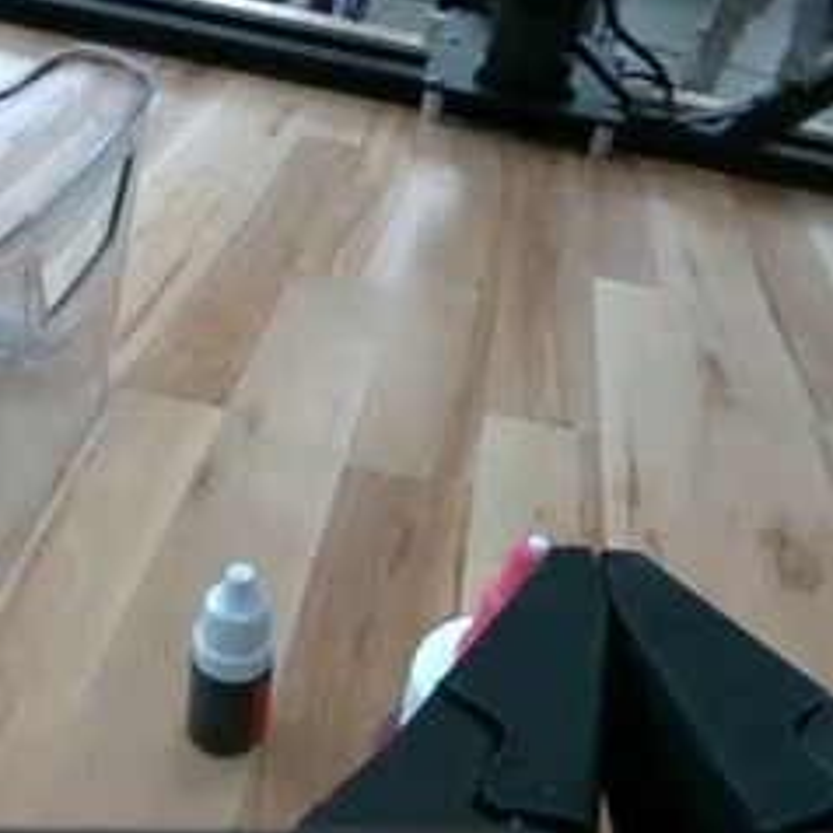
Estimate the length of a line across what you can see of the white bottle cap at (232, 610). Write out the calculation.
Actual size ≈ 2.7 cm
Edges: (232, 565), (232, 680)
Size in pixels = 680 − 565 = 115 px
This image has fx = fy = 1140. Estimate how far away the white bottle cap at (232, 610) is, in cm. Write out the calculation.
Distance = focal length × actual size ÷ size in pixels = 1140 × 2.7 ÷ 115 = 26.8 cm
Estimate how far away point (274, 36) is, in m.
0.740
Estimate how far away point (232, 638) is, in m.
0.255
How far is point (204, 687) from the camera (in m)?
0.260
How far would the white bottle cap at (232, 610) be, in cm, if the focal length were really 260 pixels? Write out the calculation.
Distance = focal length × actual size ÷ size in pixels = 260 × 2.7 ÷ 115 = 6.1 cm
